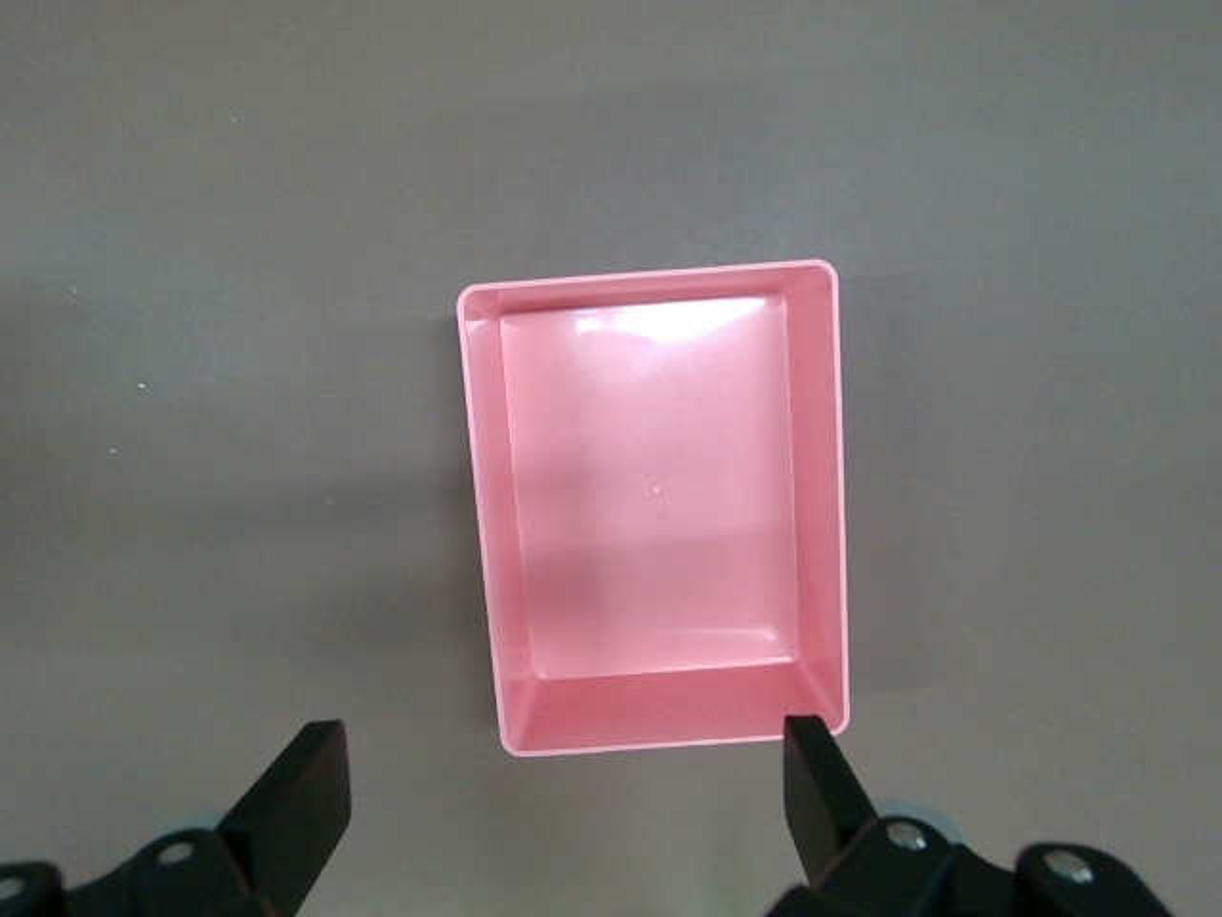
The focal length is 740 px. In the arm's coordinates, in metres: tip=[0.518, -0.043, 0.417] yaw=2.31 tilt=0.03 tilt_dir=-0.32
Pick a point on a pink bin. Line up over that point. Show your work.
Pink bin: at (650, 509)
Going straight down, the gripper lands at: (611, 467)
Gap right in the picture ≈ 0.029 m
Gap up in the picture ≈ -0.033 m
Picture right, in the arm's axes = (cos(yaw), sin(yaw)) = (cos(2.31), sin(2.31)) = (-0.674, 0.739)
Picture up, in the arm's axes = (-sin(yaw), cos(yaw)) = (-0.739, -0.674)
Move = gap right × picture right + gap up × picture up = 0.029 × (-0.674, 0.739) + (-0.033) × (-0.739, -0.674) = (0.005, 0.044) m
Goal = tip + move = (0.518, -0.043) + (0.005, 0.044) = (0.523, 0.001) m
Length of the move = √(0.005² + 0.044²) = 0.044 m
Lined up before the move (within 0.02 m)? 0.044 ≥ 0.02, so no
